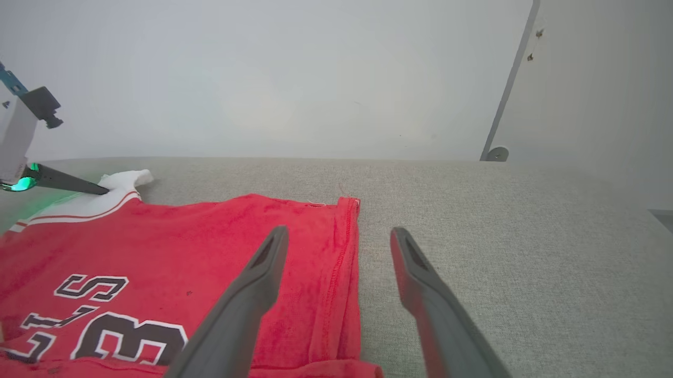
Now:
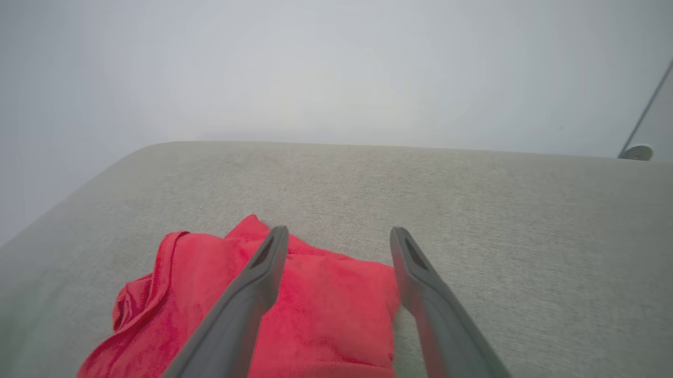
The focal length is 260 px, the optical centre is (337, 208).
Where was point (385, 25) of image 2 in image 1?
[270, 37]
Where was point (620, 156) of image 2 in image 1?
[484, 158]
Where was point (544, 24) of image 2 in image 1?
[410, 46]
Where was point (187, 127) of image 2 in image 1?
[57, 140]
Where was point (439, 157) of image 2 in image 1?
[325, 167]
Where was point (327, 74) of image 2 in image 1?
[218, 83]
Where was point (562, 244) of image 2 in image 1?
[416, 242]
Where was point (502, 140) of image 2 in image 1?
[389, 148]
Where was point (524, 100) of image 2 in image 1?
[402, 112]
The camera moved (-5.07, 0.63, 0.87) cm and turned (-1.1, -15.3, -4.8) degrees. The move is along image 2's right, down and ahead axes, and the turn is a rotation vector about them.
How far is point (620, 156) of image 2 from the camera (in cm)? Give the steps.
In image 1: (484, 158)
Lens distortion: too large to triangulate
Depth ~ 41.6 cm
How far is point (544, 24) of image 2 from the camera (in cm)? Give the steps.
In image 1: (410, 46)
Lens distortion: too large to triangulate
Depth ~ 34.7 cm
